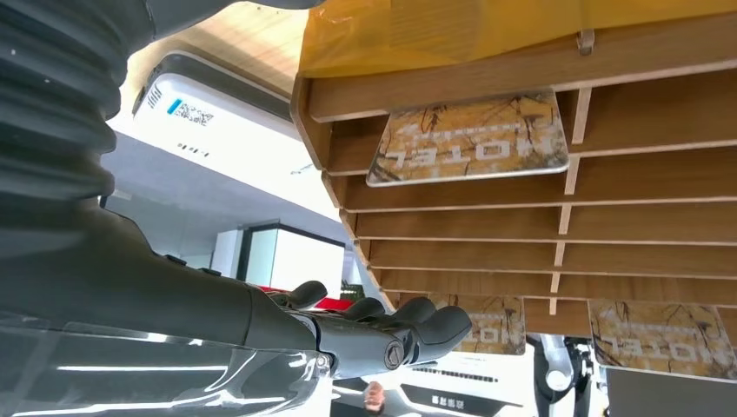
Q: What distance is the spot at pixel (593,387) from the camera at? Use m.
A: 1.817 m.
